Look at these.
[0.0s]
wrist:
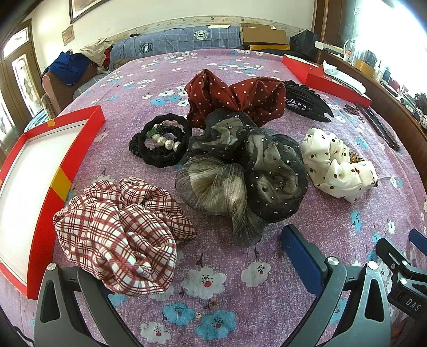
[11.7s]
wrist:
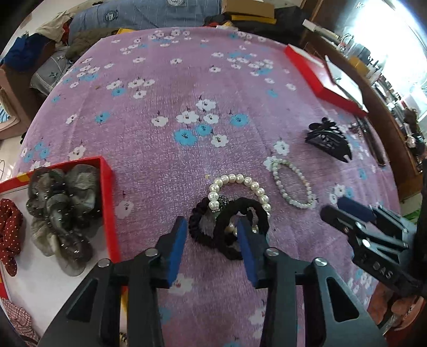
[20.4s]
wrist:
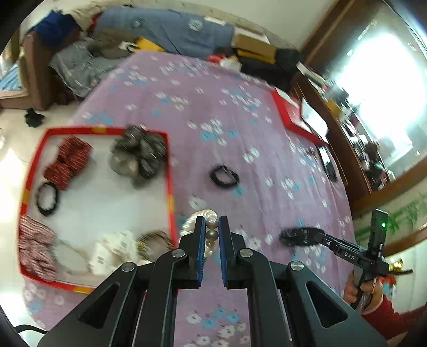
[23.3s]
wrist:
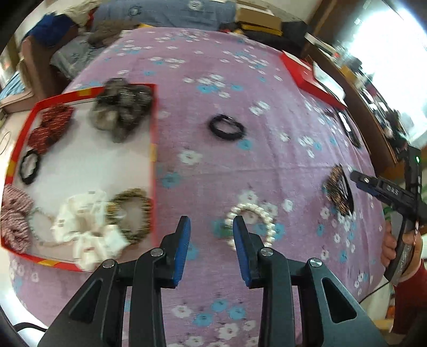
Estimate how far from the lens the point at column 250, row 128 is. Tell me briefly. 26.8 centimetres, roughly.
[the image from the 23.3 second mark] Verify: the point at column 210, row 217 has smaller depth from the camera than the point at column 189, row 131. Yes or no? Yes.
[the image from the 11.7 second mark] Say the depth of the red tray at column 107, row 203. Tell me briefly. 12.6 centimetres.
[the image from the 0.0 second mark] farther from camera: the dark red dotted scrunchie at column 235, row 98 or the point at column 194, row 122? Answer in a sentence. The point at column 194, row 122 is the farther one.
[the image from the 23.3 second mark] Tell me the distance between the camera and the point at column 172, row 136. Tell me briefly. 22.5 centimetres.
